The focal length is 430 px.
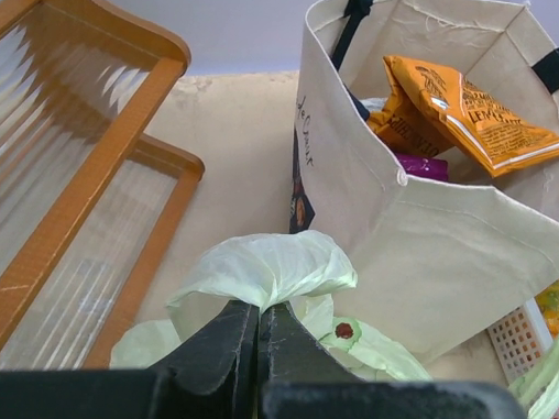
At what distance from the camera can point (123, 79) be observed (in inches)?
15.90

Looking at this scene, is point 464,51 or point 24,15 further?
point 464,51

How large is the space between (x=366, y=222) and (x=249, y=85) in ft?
1.341

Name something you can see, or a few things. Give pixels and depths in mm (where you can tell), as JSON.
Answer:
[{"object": "orange packet", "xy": [479, 116], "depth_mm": 406}, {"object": "pale green plastic bag", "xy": [271, 269], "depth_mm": 129}, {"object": "beige canvas tote", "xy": [445, 236], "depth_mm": 299}, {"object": "wooden rack", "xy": [70, 171]}, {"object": "purple packet", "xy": [424, 167], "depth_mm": 406}]

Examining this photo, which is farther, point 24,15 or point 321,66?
point 24,15

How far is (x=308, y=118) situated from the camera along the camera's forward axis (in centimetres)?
35.4

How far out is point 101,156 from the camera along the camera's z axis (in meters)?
0.300

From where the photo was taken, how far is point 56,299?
0.381 m

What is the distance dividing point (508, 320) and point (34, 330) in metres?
0.481

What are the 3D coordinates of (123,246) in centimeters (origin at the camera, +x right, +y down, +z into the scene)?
(-15.5, 3.8, 43.0)

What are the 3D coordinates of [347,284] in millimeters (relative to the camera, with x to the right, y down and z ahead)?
(22, 24, 138)

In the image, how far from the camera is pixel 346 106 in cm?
28.2

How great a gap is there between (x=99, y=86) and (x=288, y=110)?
28.0 centimetres

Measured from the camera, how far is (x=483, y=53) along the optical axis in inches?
18.54

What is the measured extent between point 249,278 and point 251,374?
4.6 centimetres

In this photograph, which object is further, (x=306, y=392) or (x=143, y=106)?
(x=143, y=106)

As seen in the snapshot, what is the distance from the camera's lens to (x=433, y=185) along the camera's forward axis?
252mm

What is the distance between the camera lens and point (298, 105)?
0.389m
